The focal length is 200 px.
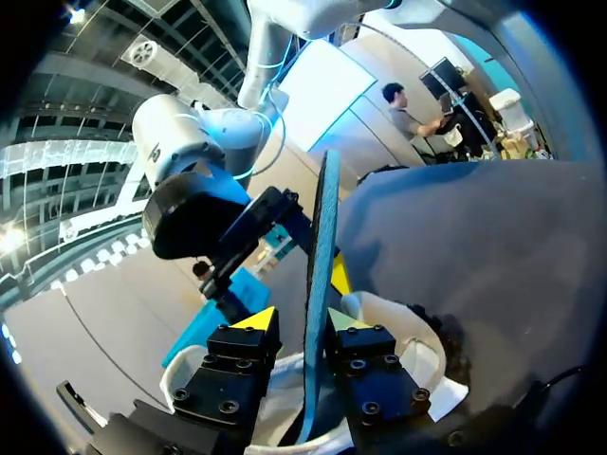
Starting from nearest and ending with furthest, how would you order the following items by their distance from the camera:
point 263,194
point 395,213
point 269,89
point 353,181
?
point 263,194 → point 395,213 → point 269,89 → point 353,181

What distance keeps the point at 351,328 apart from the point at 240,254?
0.125 m

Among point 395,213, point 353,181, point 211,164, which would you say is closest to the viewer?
point 211,164

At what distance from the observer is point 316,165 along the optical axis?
2.159 meters

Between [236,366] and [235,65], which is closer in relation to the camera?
[236,366]

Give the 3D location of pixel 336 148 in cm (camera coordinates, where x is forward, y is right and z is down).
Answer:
(201.0, 36.8, -90.3)

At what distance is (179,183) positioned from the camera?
11.2cm

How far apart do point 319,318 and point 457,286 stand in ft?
0.572

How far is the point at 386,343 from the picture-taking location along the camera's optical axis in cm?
7.0

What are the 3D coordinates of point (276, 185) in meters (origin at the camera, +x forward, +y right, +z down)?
(2.320, -0.302, -0.555)

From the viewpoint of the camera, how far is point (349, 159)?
204.0 centimetres

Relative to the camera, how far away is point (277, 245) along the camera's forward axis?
2009mm

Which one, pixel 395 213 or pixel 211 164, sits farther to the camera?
pixel 395 213

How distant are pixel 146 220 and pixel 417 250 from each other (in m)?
0.324

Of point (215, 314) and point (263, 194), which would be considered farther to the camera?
point (215, 314)

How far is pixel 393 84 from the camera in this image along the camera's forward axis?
4.728 feet

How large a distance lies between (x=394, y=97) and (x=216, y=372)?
2211 millimetres

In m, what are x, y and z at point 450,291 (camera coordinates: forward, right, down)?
(0.164, 0.159, 0.063)

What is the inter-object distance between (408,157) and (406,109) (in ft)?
1.902

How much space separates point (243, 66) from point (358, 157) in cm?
494.7

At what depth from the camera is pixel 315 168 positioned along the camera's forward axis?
217.3 cm

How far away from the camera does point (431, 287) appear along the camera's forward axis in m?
0.194

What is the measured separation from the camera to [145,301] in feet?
4.870
